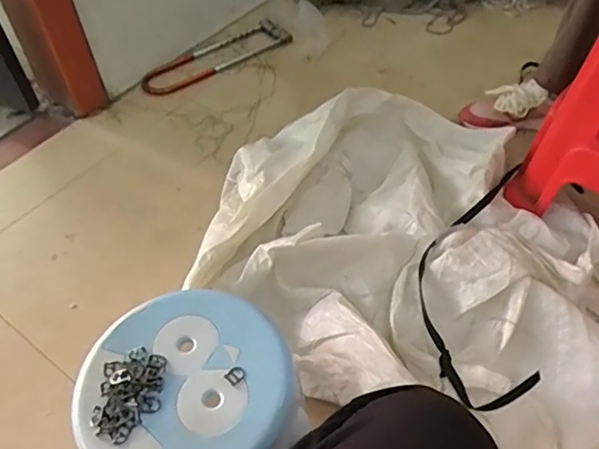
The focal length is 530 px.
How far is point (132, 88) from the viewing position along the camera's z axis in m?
1.181

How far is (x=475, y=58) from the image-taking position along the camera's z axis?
4.155 ft

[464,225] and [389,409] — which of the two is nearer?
[389,409]

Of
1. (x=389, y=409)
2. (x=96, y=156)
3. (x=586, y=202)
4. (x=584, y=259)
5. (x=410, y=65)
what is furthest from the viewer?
(x=410, y=65)

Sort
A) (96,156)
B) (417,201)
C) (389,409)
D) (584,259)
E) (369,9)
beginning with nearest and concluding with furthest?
(389,409), (584,259), (417,201), (96,156), (369,9)

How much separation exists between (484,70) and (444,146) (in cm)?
31.9

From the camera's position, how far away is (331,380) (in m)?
0.674

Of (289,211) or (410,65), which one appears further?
(410,65)

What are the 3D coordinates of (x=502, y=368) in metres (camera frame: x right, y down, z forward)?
(0.285, 0.203, 0.745)

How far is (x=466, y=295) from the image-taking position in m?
0.758

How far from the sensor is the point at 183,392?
1.826 feet

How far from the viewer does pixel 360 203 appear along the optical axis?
0.937 metres

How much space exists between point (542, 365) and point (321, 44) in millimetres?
900

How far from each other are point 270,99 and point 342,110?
25.0 centimetres

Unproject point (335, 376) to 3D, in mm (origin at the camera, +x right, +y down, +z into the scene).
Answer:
(46, 192, 668)

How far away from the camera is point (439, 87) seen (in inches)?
47.18

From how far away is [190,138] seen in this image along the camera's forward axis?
110.0 centimetres

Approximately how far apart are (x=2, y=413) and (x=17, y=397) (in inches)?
1.06

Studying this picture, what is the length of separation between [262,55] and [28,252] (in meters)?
0.676

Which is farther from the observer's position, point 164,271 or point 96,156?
point 96,156

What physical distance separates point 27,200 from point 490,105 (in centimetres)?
91.1

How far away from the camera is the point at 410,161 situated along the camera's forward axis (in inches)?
38.42

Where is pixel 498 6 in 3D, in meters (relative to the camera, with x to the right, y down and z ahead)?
(0.525, -0.575, 1.398)
